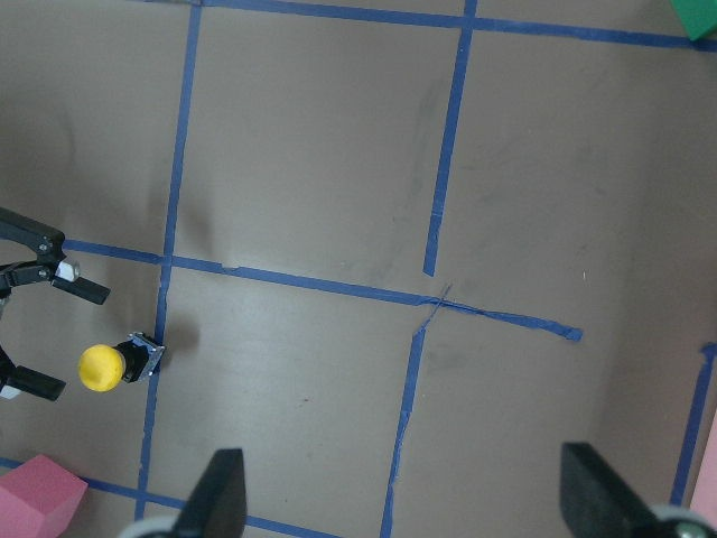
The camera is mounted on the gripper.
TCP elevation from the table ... 30.0 cm
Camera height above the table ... 45.6 cm
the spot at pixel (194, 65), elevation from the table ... 0.0 cm
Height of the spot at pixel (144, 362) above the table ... 2.9 cm
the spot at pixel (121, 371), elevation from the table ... 6.0 cm
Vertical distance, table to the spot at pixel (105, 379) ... 7.2 cm
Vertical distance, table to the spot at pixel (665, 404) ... 0.0 cm
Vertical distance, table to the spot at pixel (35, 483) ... 2.9 cm
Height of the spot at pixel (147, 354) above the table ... 2.4 cm
